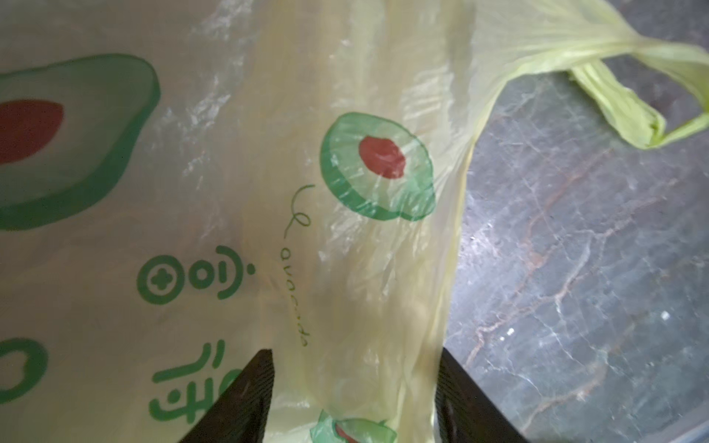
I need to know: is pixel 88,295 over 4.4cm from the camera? yes
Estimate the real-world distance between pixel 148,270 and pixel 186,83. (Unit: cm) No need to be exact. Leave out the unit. 8
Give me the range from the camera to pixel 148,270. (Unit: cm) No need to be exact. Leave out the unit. 11
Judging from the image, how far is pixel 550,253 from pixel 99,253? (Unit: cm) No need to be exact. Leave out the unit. 22
